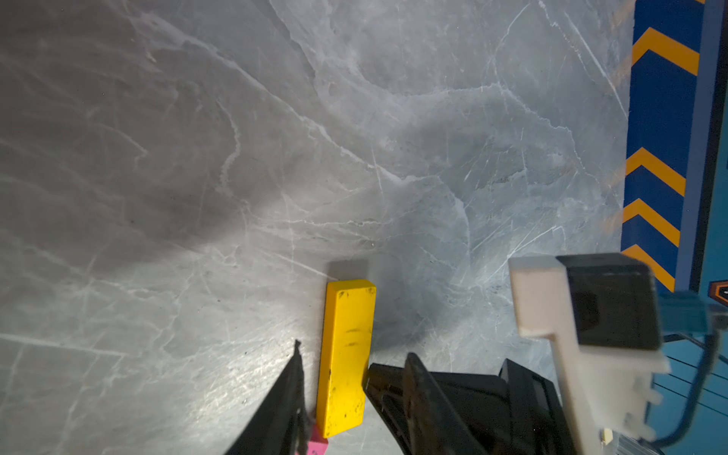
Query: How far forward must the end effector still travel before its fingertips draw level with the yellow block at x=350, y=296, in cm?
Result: Around 5.8 cm to go.
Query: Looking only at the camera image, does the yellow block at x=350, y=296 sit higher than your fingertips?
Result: Yes.
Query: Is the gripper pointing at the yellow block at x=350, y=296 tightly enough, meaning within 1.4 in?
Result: yes
